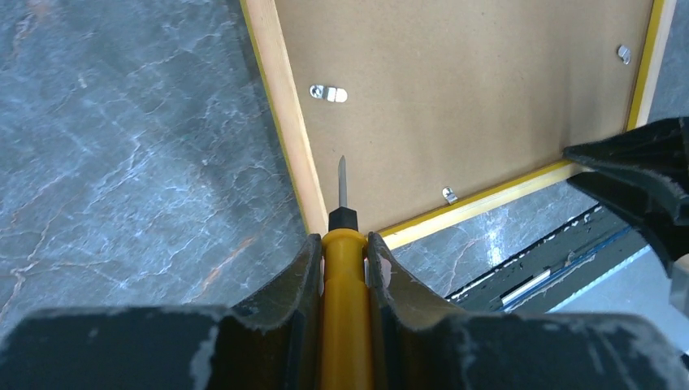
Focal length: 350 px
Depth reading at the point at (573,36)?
27.3 centimeters.
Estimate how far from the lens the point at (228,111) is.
21.2 centimeters.
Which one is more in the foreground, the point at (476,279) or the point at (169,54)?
The point at (169,54).
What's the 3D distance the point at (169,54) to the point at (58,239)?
12.7 centimeters.
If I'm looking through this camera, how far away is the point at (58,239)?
20.5 centimeters.
